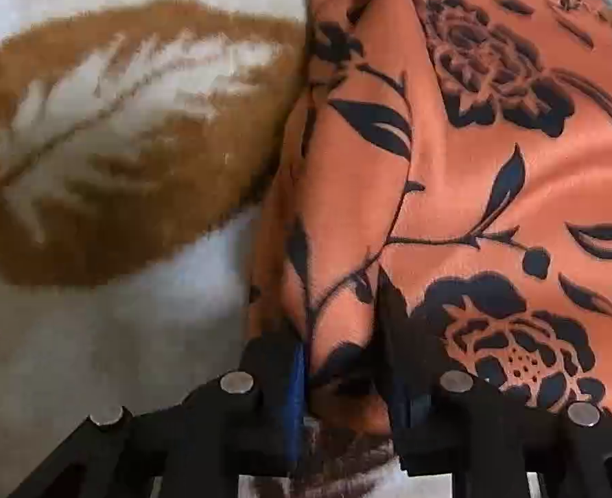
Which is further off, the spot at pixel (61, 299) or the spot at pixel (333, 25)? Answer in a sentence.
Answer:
From the camera's viewpoint, the farther of the spot at pixel (61, 299) and the spot at pixel (333, 25) is the spot at pixel (333, 25).
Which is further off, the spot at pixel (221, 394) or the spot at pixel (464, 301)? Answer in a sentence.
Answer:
From the camera's viewpoint, the farther of the spot at pixel (221, 394) and the spot at pixel (464, 301) is the spot at pixel (464, 301).
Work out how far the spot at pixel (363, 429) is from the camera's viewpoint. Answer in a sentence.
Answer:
The spot at pixel (363, 429) has a depth from the camera of 106 millimetres.
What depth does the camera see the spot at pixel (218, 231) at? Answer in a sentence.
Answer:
Looking through the camera, the spot at pixel (218, 231) is about 120 millimetres away.
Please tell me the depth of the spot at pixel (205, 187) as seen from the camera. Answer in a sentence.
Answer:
The spot at pixel (205, 187) sits 122 millimetres from the camera.
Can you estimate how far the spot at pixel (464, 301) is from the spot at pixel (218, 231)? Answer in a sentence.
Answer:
Between the spot at pixel (218, 231) and the spot at pixel (464, 301), the distance is 75 millimetres.
